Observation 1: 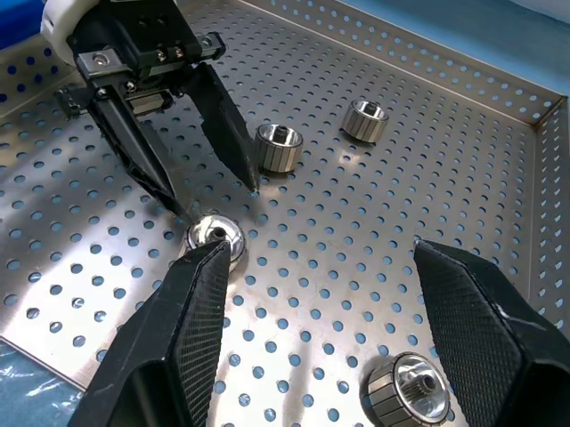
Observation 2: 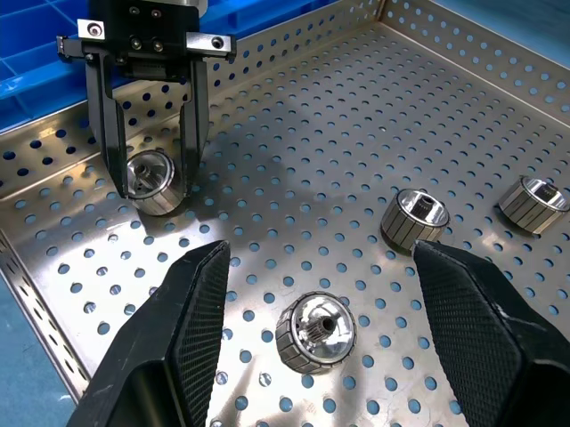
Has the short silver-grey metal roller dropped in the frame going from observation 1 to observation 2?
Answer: yes
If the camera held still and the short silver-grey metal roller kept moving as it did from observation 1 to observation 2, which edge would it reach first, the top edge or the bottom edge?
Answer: the bottom edge
